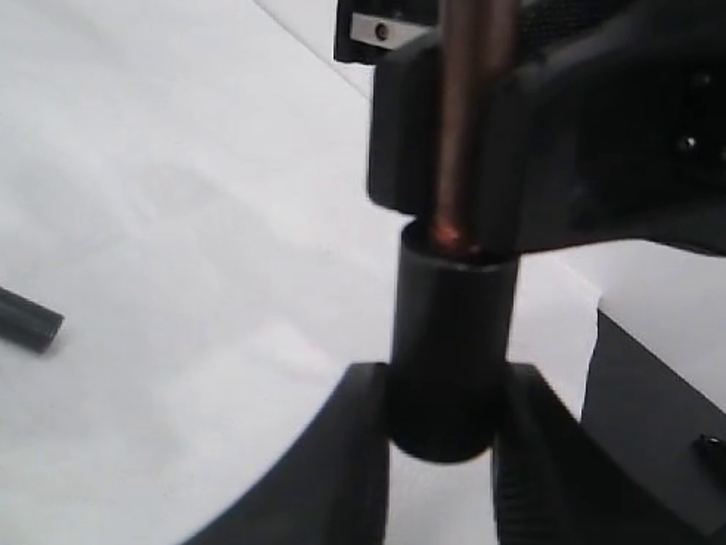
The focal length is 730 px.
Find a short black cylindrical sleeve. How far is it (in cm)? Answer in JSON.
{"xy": [449, 353], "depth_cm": 10.0}
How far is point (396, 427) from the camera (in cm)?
10.7
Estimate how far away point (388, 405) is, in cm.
10.7
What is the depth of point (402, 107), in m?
0.09
